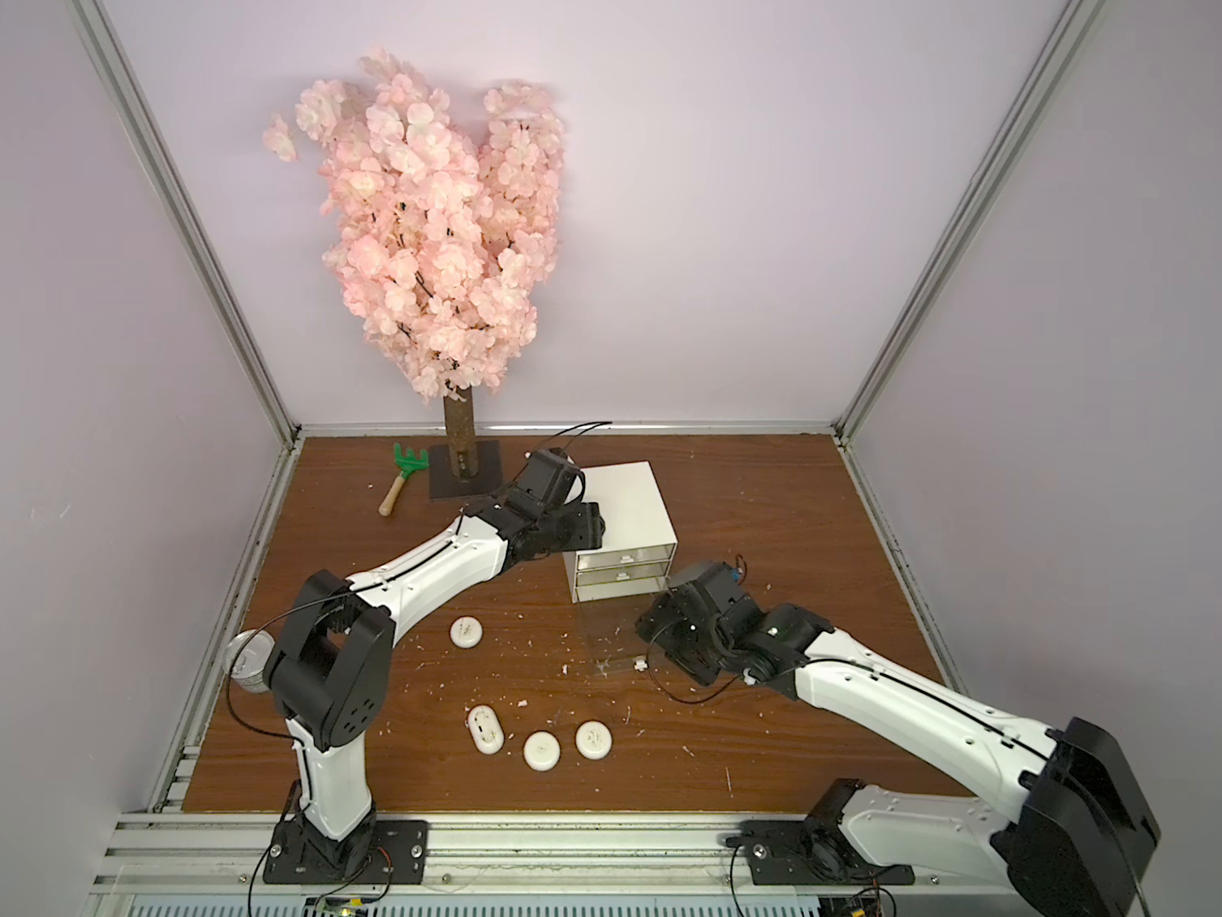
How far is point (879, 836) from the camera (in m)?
0.593
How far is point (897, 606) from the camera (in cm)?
98.1
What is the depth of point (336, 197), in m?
0.710
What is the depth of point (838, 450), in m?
1.218
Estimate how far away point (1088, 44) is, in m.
0.718
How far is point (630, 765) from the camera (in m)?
0.819
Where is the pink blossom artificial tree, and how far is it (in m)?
(442, 242), 0.666 m
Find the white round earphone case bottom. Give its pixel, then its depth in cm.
(542, 750), 81.2 cm
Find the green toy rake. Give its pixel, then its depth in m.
(407, 463), 1.186 m
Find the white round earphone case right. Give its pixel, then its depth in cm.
(594, 736), 82.0 cm
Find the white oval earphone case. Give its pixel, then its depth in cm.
(487, 729), 83.0 cm
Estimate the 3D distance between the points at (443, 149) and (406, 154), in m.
0.040
